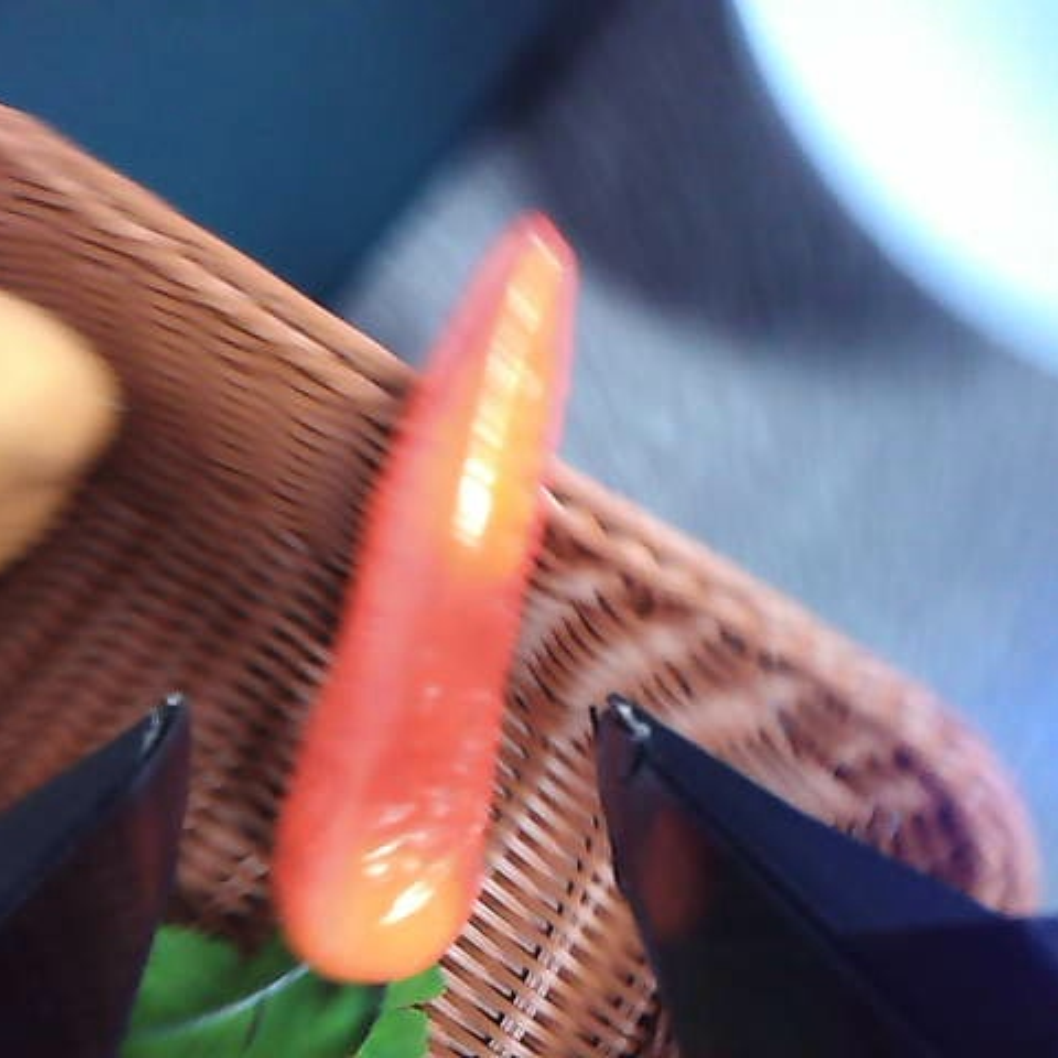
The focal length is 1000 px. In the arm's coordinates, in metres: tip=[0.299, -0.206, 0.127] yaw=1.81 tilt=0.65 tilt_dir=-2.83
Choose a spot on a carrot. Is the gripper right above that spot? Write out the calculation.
Carrot: pixel (382, 832)
Where the gripper would land: (411, 757)
Error right in the picture: about -0.005 m
Error up in the picture: about -0.012 m
Picture right, in the arm's axes = (cos(yaw), sin(yaw)) = (cos(1.81), sin(1.81)) = (-0.237, 0.972)
Picture up, in the arm's axes = (-sin(yaw), cos(yaw)) = (-0.972, -0.237)
Move = error right * picture right + error up * picture up = -0.005 * (-0.237, 0.972) + (-0.012) * (-0.972, -0.237) = (0.013, -0.002) m
Target = tip + move = (0.299, -0.206) + (0.013, -0.002) = (0.312, -0.208) m
Length of the move = sqrt(0.013^2 + (-0.002)^2) = 0.013 m
Lined up (within 0.02 m)? 0.013 < 0.02, so yes
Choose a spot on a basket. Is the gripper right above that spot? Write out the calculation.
Basket: pixel (195, 563)
Where the gripper would land: (411, 757)
Error right in the picture: about -0.057 m
Error up in the picture: about 0.053 m
Picture right, in the arm's axes = (cos(yaw), sin(yaw)) = (cos(1.81), sin(1.81)) = (-0.237, 0.972)
Picture up, in the arm's axes = (-sin(yaw), cos(yaw)) = (-0.972, -0.237)
Move = error right * picture right + error up * picture up = -0.057 * (-0.237, 0.972) + 0.053 * (-0.972, -0.237) = (-0.038, -0.068) m
Target = tip + move = (0.299, -0.206) + (-0.038, -0.068) = (0.261, -0.274) m
Length of the move = sqrt((-0.038)^2 + (-0.068)^2) = 0.078 m
Lined up (within 0.02 m)? 0.078 >= 0.02, so no
